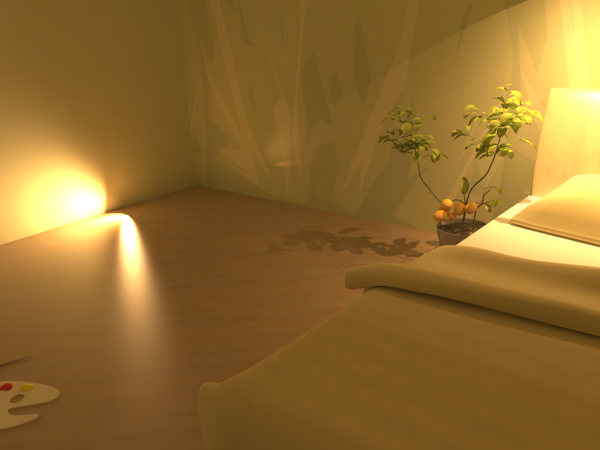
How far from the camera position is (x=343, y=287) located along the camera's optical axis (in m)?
2.97

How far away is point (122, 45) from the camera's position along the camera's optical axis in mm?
4224

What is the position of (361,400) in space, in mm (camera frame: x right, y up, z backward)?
(145, -411, -1394)

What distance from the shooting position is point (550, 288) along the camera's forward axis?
6.27 ft

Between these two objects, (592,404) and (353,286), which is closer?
(592,404)

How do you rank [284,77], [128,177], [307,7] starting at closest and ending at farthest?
[307,7] < [284,77] < [128,177]

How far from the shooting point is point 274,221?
13.1 feet

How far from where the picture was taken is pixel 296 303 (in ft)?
9.26

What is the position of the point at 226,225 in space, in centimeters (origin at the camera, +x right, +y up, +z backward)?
(-49, 0, -396)

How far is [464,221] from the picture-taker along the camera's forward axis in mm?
3108

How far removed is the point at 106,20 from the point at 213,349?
8.92ft

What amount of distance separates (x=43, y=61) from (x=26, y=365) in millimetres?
2211

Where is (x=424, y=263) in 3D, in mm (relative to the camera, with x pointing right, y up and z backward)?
(449, -139, -2148)

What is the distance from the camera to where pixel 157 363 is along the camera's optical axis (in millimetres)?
2373

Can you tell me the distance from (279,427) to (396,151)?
257 cm

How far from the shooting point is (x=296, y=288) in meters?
2.99

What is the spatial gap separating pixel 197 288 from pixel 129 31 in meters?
2.22

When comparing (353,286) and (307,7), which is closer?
(353,286)

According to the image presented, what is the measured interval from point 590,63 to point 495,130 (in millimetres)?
563

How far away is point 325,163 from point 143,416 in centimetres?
237

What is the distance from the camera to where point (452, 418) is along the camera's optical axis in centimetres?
133

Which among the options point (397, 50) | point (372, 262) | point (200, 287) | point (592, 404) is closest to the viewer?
point (592, 404)

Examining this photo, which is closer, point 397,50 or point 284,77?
point 397,50
